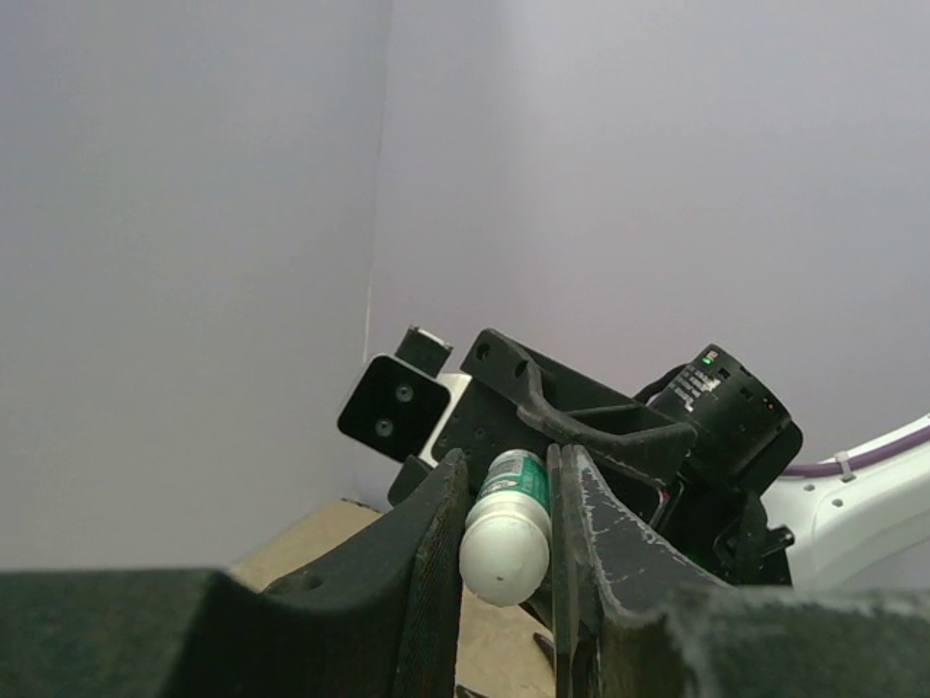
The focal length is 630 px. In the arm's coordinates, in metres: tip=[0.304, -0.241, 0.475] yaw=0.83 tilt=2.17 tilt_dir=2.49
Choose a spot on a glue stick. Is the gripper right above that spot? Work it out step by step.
Glue stick: at (504, 548)
Spot straight below the gripper: (520, 462)
Error right in the image ≈ -0.001 m
Error up in the image ≈ -0.039 m
Image right, in the arm's axes = (cos(yaw), sin(yaw)) = (cos(0.83), sin(0.83)) = (0.675, 0.738)
Image up, in the arm's axes = (-sin(yaw), cos(yaw)) = (-0.738, 0.675)
Move = error right × image right + error up × image up = -0.001 × (0.675, 0.738) + (-0.039) × (-0.738, 0.675) = (0.028, -0.027) m
New position = tip + move = (0.304, -0.241) + (0.028, -0.027) = (0.332, -0.268) m
Length of the move = √(0.028² + (-0.027)²) = 0.039 m
Lined up (within 0.02 m)? 0.039 ≥ 0.02, so no
